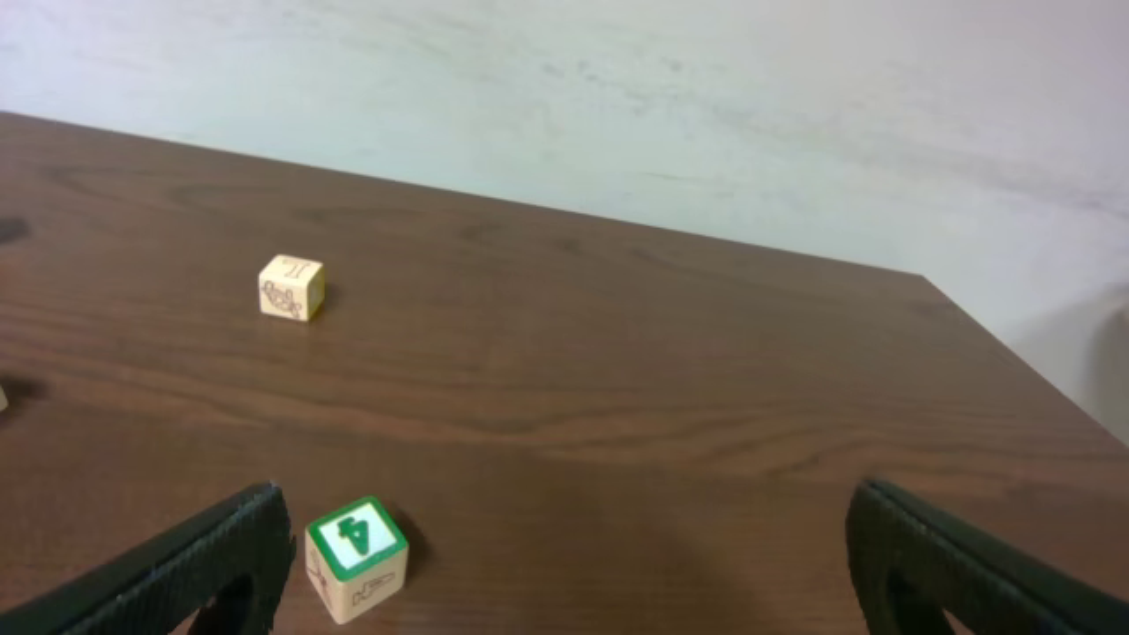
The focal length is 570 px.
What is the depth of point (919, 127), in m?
0.60
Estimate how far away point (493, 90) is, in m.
0.57
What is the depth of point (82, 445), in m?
0.26
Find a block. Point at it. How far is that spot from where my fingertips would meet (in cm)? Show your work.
Where the fingertips would meet: at (558, 525), depth ≈ 9.5 cm
Block: at (355, 538), depth ≈ 22.2 cm
Forward = object depth - fingertip depth = 22.2 - 9.5 = 12.7 cm
Right of the fingertips ≈ -7.9 cm
Down from the fingertips ≈ 5.2 cm
Straight-line distance = sqrt(forward^2 + right^2 + down^2) = sqrt(12.7^2 + (-7.9)^2 + 5.2^2) = 15.8 cm
